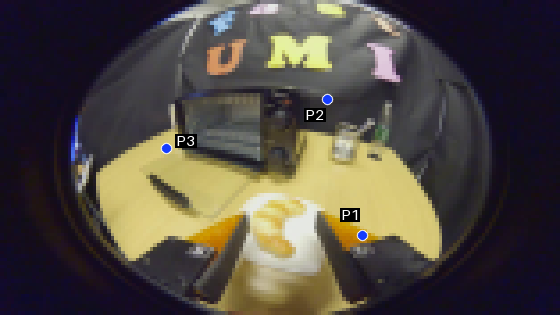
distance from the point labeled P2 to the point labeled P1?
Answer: Approx. 67.0 cm.
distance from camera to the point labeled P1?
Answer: Approx. 8.4 cm.
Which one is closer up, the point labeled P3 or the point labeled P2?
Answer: The point labeled P3.
